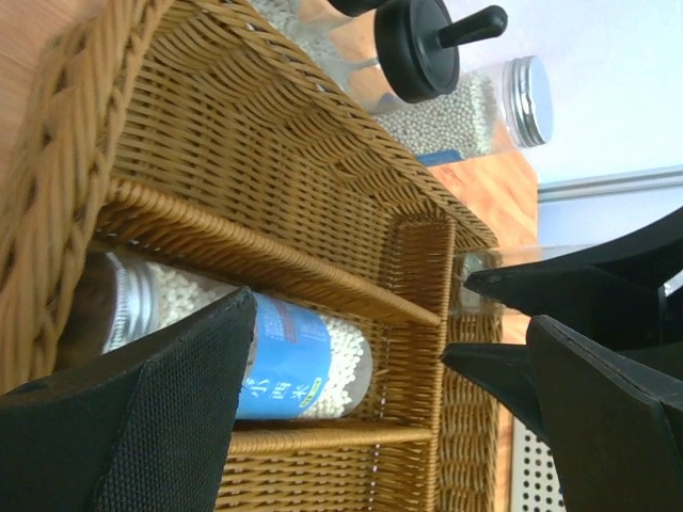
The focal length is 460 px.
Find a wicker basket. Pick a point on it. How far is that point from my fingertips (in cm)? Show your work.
Where the fingertips would meet: pixel (393, 318), depth ≈ 14.9 cm
Wicker basket: pixel (203, 159), depth ≈ 24.4 cm
Ahead = object depth - fingertip depth = 24.4 - 14.9 = 9.5 cm
Right of the fingertips ≈ -10.2 cm
Down from the fingertips ≈ -7.2 cm
Total distance = √(ahead² + right² + down²) = √(9.5² + (-10.2)² + (-7.2)²) = 15.7 cm
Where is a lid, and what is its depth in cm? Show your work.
Position in the image: (527, 75)
Opposite edges: (524, 58), (536, 145)
Size in pixels = √((536 - 524)² + (145 - 58)²) = 88 px
True size ≈ 5.5 cm
Distance from the camera = focal length × true size / size in pixels = 460 × 5.5 / 88 = 28.8 cm
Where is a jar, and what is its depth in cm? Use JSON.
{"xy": [492, 117], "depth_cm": 29.8}
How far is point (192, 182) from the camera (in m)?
0.238
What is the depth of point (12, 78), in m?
0.181
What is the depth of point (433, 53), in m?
0.260
